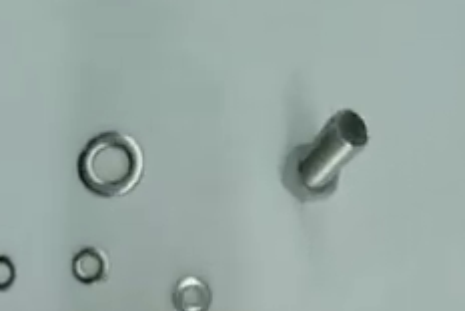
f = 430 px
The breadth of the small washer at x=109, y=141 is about 3.5 centimeters.
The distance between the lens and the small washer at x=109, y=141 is 23.4 centimeters.
